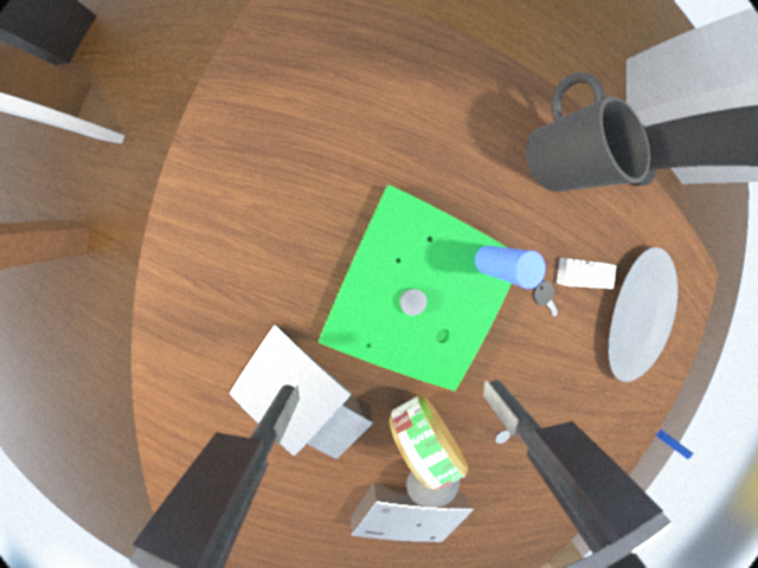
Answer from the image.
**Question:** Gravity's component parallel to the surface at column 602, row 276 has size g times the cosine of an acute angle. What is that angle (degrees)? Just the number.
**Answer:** 90

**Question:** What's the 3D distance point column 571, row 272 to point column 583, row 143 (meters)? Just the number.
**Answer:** 0.132

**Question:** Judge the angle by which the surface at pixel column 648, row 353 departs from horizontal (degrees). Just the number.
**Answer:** 24

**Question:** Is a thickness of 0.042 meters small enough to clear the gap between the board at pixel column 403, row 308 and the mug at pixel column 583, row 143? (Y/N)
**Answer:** Y

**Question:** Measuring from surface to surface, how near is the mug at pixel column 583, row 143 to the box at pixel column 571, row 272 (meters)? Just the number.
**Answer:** 0.066

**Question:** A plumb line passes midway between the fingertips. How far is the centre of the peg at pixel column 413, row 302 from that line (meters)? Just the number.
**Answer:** 0.038

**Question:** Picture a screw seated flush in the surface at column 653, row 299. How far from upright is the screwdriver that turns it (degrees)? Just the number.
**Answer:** 2

